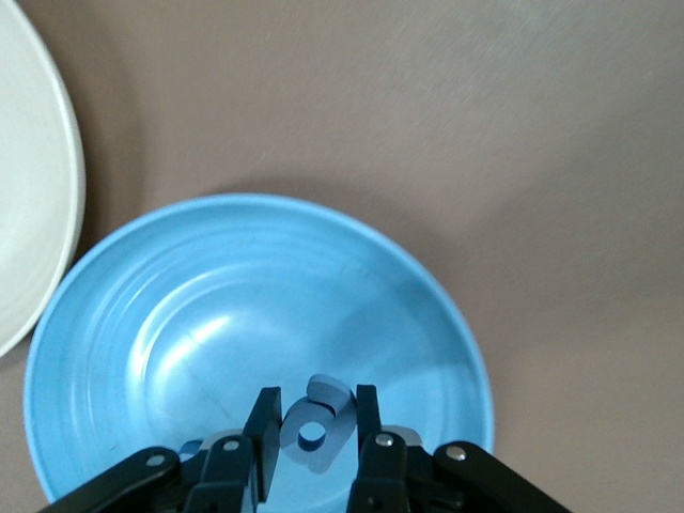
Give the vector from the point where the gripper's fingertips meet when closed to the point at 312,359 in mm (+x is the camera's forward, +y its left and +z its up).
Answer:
(25, 4, 14)

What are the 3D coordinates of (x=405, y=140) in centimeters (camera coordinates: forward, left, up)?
(17.5, -2.6, 5.0)

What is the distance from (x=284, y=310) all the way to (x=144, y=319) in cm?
6.5

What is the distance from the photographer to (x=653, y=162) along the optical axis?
0.171 meters

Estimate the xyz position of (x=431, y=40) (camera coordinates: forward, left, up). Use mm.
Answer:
(168, -36, 89)

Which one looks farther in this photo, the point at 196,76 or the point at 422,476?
the point at 196,76

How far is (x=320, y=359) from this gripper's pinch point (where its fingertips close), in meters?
0.028

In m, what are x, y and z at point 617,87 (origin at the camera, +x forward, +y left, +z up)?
(0.167, -0.112, 0.070)

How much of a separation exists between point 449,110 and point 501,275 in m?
0.075

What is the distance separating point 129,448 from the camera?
7.87 inches

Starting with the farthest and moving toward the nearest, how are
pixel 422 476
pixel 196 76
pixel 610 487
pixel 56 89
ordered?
pixel 610 487, pixel 196 76, pixel 56 89, pixel 422 476

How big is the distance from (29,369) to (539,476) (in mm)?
234

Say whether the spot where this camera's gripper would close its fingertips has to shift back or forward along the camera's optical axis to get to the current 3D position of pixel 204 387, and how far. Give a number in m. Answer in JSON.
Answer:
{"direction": "forward", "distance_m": 0.030}

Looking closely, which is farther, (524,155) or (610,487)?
(610,487)

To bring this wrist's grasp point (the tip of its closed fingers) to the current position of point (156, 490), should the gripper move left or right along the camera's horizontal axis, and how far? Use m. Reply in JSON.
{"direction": "left", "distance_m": 0.036}

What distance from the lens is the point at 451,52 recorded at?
0.169 m

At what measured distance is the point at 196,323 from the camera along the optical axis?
0.189 metres

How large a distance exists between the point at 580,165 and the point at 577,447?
131mm

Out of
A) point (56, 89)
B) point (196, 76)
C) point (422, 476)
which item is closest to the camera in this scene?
point (422, 476)

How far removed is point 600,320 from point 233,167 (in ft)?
0.579

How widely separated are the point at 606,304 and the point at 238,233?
0.539 ft

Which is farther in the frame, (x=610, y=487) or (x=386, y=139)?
(x=610, y=487)

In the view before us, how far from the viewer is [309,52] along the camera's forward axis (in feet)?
0.563

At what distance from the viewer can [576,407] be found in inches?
7.51

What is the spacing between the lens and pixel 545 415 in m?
0.192

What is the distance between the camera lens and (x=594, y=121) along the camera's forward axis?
0.558 ft

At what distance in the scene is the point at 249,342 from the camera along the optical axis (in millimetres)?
190
